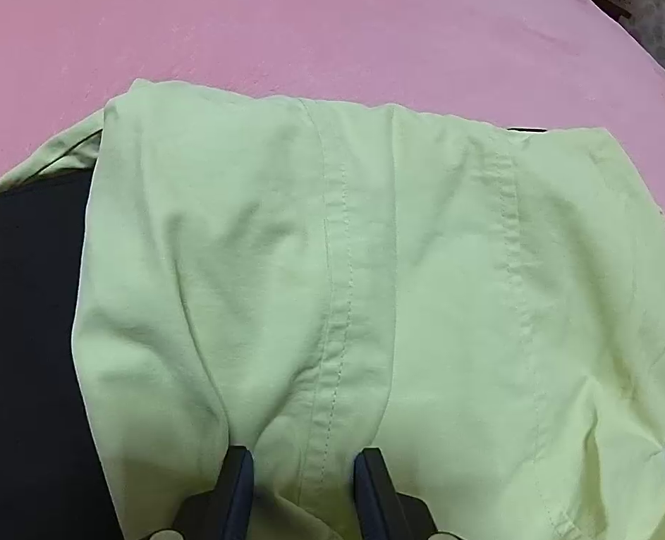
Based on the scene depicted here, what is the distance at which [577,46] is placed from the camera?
1.584ft

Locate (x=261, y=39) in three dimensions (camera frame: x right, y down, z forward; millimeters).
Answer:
(-48, -177, 293)

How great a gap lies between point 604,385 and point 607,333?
25mm

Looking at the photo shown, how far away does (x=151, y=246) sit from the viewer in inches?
5.22

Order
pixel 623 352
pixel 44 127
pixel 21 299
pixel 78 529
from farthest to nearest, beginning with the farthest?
pixel 44 127
pixel 623 352
pixel 21 299
pixel 78 529

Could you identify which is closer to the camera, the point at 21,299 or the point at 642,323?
the point at 21,299

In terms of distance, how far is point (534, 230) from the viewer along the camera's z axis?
7.43 inches

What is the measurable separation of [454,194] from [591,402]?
113 millimetres

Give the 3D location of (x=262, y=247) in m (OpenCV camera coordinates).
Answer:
(-0.024, -0.008, 0.149)

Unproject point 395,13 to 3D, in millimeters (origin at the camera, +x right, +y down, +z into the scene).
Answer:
(63, -243, 351)

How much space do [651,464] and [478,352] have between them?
11.3 centimetres

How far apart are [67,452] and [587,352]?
0.725ft

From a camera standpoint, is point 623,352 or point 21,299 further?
point 623,352

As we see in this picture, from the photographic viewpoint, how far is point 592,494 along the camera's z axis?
0.144 m

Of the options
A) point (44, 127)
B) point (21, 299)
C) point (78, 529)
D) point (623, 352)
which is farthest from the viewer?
point (44, 127)

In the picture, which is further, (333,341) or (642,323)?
(642,323)

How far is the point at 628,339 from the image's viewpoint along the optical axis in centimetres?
17.7

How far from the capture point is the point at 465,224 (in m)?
0.183

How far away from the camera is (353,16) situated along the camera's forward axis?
0.326 meters

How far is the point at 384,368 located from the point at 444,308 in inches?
1.48

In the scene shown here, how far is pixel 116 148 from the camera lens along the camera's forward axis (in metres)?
0.152

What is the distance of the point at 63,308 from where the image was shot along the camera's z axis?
14.1 cm
